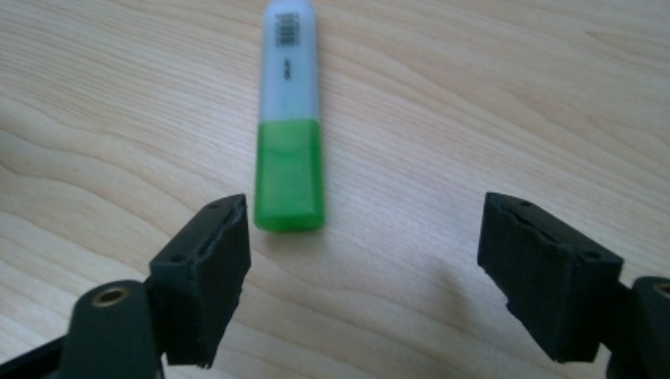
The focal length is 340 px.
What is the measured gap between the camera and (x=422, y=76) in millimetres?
160

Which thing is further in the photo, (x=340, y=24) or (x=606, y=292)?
(x=340, y=24)

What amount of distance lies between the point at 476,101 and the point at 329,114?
0.215 feet

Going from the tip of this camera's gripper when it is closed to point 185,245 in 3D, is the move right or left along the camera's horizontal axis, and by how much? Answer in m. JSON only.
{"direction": "left", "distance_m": 0.039}

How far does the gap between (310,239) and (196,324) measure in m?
0.06

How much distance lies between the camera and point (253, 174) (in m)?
0.14

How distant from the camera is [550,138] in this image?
14.2cm

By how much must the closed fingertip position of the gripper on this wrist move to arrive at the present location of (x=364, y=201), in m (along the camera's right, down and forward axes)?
(0.003, -0.002, 0.019)

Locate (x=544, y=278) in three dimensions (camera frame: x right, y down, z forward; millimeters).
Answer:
(43, 18, 70)

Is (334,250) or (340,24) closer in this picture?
(334,250)

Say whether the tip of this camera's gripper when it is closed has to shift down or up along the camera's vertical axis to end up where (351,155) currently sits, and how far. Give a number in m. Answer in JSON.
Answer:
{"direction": "up", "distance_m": 0.020}

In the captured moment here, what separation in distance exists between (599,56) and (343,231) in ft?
0.49

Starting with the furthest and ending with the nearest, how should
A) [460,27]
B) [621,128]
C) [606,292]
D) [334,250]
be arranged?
[460,27]
[621,128]
[334,250]
[606,292]

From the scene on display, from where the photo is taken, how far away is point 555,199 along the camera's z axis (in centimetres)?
13.0

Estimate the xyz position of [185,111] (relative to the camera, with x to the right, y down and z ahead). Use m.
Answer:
(-0.067, -0.035, 0.155)

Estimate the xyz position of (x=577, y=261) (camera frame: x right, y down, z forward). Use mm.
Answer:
(45, 13, 63)

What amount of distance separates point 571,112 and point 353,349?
0.439 ft

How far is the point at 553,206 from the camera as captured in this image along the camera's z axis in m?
0.13

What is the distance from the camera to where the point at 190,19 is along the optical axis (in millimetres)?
185

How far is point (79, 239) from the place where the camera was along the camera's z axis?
127 millimetres

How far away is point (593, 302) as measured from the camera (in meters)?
0.06

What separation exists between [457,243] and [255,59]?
12.7 centimetres

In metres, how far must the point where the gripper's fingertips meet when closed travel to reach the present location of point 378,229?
0.02

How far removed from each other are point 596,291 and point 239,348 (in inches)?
3.80

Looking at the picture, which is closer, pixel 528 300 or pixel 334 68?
pixel 528 300

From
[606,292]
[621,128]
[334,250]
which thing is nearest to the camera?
[606,292]

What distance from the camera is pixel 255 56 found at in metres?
0.17
